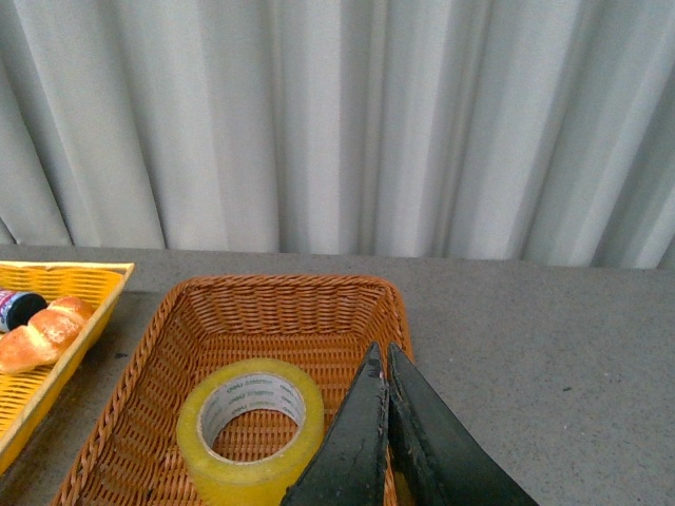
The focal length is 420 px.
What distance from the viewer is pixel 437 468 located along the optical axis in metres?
0.062

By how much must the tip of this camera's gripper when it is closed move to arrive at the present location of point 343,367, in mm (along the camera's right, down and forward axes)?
(-2, 89, 327)

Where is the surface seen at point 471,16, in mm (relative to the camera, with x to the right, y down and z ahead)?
(157, -283, 487)

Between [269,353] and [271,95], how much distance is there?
1.059ft

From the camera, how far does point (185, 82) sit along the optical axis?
1.645 ft

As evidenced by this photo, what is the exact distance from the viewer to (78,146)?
0.530m

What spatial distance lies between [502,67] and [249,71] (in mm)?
310

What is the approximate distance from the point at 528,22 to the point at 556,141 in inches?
6.65

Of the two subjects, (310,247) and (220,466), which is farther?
(310,247)

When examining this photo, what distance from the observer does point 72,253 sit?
24.58 inches

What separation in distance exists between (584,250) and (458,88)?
0.309 metres

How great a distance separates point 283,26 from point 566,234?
48.7 cm

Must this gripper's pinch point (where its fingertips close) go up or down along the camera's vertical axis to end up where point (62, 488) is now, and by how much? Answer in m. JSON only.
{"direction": "down", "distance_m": 0.127}

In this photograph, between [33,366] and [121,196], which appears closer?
[33,366]

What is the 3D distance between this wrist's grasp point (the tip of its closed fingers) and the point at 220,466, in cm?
23.6

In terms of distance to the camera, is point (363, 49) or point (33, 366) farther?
point (363, 49)

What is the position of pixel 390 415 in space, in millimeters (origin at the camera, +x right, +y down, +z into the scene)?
(10, 31, 81)

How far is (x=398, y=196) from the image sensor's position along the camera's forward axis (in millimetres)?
608

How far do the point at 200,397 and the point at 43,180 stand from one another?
45.5cm

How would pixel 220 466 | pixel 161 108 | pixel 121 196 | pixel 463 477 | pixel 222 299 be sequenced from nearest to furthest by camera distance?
pixel 463 477
pixel 220 466
pixel 222 299
pixel 161 108
pixel 121 196

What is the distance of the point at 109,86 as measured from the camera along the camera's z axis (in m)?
0.502

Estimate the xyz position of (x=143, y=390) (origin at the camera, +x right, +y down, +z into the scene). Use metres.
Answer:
(-0.165, 0.113, 0.355)

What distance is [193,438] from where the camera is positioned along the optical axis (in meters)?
0.301

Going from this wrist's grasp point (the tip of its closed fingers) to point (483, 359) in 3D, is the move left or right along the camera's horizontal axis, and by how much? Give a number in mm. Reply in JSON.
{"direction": "right", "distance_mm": 152}

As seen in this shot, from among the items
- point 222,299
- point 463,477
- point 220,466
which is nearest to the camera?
point 463,477

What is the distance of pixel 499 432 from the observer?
38.3cm

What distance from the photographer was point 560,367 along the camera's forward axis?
452mm
